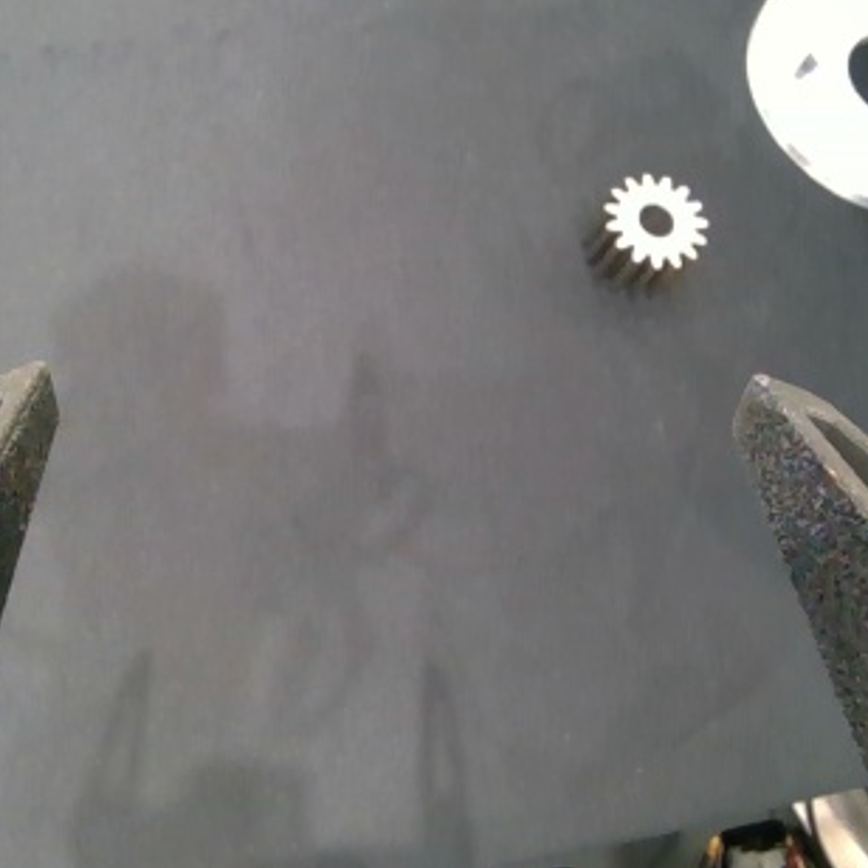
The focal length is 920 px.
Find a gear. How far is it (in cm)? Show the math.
Pixel: (649, 238)
Edges: (609, 219), (696, 250)
Span in pixels = sqrt((696 - 609)^2 + (250 - 219)^2) = 92 px
Real span: about 3.7 cm
Distance from the camera = focal length * real span / span in pixels = 920 * 3.7 / 92 = 37.0 cm
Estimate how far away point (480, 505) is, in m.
0.35
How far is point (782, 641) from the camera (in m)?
0.35
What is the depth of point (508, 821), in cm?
31.7
